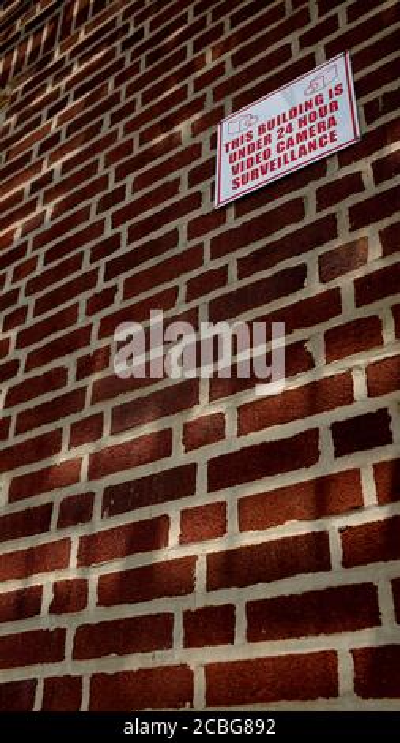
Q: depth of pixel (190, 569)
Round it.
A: 5 ft
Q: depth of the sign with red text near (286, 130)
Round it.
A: 6 ft
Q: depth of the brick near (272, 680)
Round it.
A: 5 ft
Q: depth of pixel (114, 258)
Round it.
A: 7 ft
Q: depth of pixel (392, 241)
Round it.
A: 5 ft
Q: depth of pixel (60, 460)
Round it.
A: 6 ft
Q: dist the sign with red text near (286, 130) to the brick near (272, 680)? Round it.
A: 3 ft
